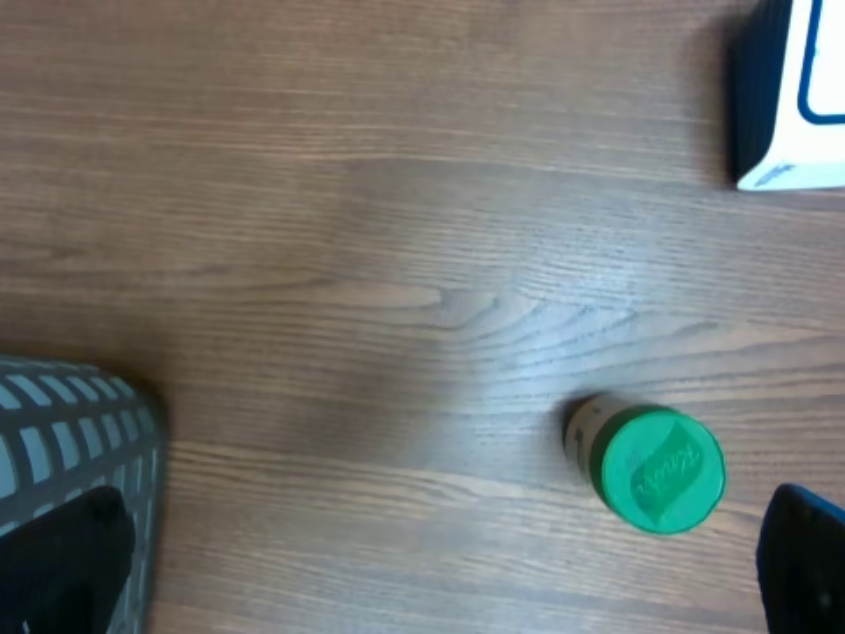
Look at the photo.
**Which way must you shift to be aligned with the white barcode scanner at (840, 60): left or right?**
Right.

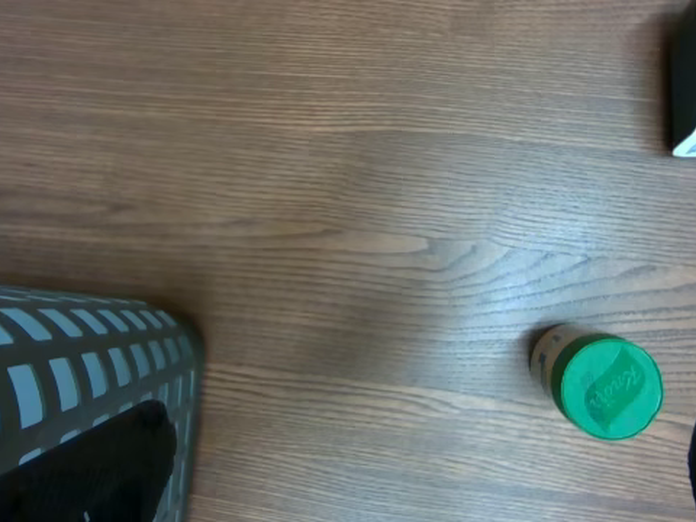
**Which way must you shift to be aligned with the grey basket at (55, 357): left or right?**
Left.

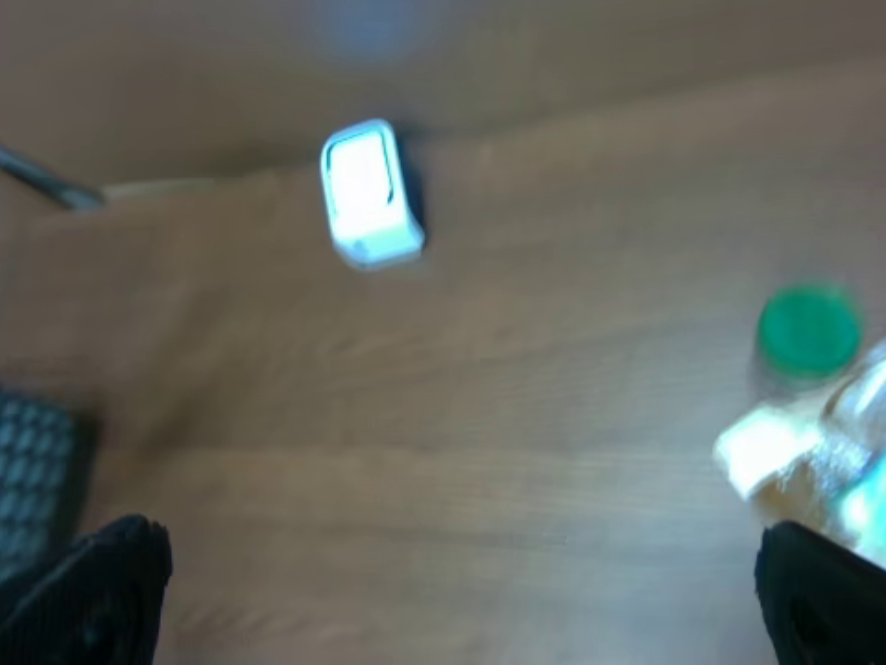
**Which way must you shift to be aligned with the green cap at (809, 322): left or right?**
Right.

